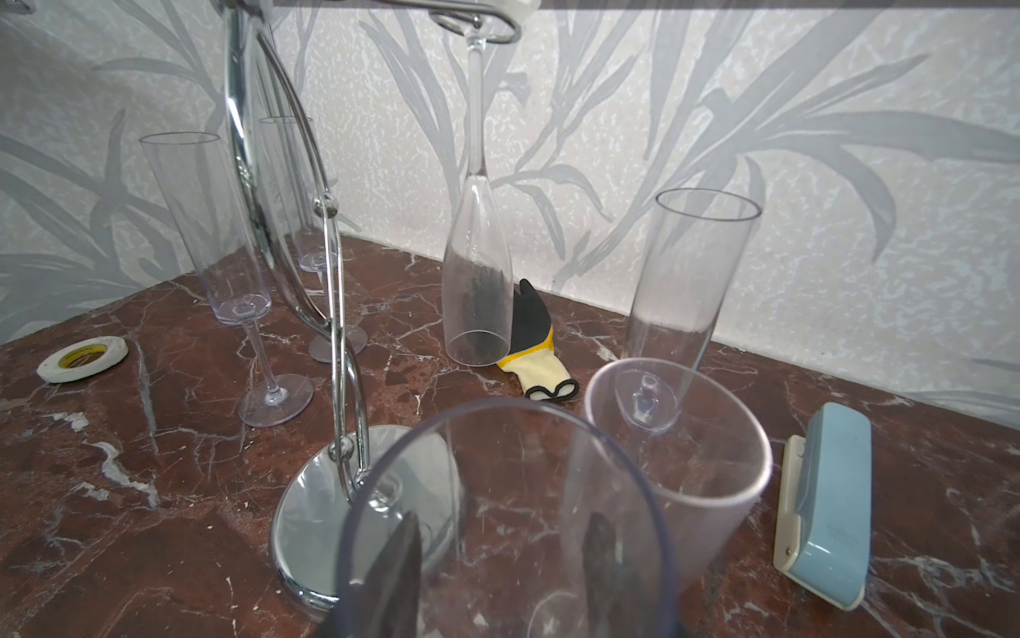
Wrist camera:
1. With respect to the camera, is the black-and-yellow glove moved farther or closer when it's brought to the blue stapler?
closer
2. When the tape roll is moved over to the blue stapler, does it end up farther from the camera or closer to it?
closer
3. Direction in the image for moving the blue stapler to the tape roll? Answer up or down.
up
4. Which horizontal direction in the frame leads the blue stapler to the tape roll?
left
5. Measured against the tape roll, does the black-and-yellow glove sit left or right in the frame?
right
6. In the camera image, is the black-and-yellow glove up or down from the blue stapler?
up
